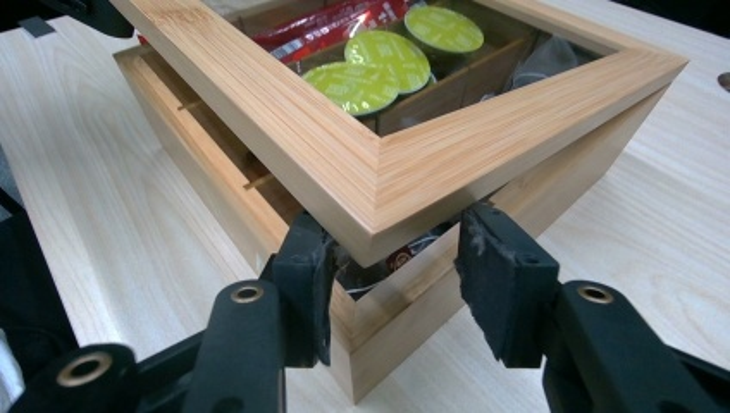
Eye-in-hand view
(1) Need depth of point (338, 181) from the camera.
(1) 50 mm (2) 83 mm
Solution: 2
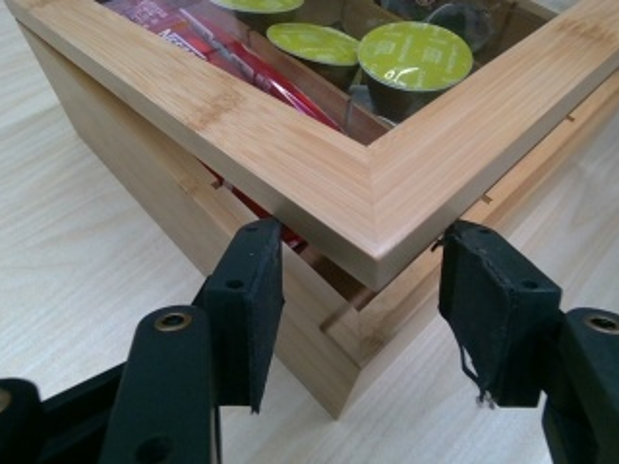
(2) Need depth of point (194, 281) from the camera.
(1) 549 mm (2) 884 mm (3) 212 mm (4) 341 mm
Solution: 3
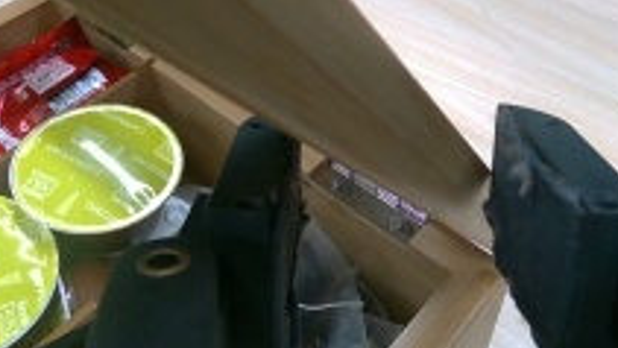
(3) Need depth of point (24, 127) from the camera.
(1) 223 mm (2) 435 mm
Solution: 1
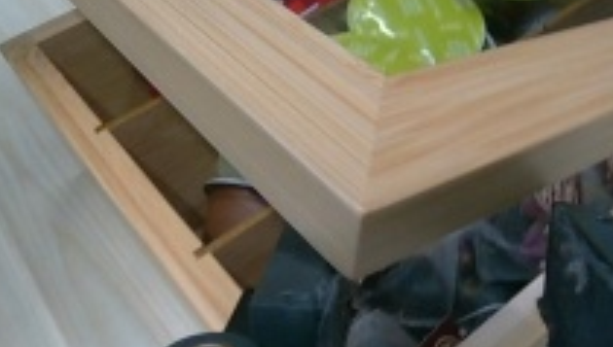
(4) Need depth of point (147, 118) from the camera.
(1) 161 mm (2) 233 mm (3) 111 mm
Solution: 2
